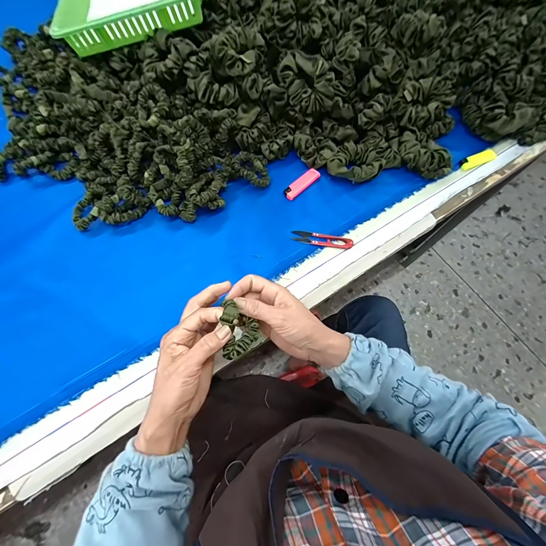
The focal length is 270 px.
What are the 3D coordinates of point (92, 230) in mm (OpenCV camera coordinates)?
(-305, -71, 458)

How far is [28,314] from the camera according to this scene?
15.87 inches

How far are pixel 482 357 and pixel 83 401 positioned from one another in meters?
1.478

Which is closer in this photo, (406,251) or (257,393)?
(257,393)

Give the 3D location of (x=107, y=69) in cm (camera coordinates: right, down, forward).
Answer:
(-31.7, -39.0, 51.9)

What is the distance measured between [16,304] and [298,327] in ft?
1.408

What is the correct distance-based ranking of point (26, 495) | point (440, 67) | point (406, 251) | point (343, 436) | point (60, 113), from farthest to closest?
point (406, 251)
point (440, 67)
point (60, 113)
point (26, 495)
point (343, 436)

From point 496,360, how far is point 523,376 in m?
0.127

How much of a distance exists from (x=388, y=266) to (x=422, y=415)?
1.137 meters

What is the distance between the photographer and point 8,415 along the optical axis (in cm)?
33.8

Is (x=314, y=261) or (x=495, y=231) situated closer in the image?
(x=314, y=261)

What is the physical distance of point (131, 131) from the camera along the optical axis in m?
0.439

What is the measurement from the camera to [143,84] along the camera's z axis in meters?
0.466

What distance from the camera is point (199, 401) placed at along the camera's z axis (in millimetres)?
292

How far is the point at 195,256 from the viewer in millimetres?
449

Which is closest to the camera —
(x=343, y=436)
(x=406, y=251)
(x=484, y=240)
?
(x=343, y=436)

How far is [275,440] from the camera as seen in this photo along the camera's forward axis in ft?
0.880

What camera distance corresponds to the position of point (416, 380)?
31.5 centimetres

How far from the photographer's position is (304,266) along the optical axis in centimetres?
43.2

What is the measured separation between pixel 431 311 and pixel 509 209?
0.941 metres

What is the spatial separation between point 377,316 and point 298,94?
1.580ft

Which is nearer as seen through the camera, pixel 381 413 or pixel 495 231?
pixel 381 413

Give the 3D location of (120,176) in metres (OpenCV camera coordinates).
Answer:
(-0.254, -0.160, 0.451)
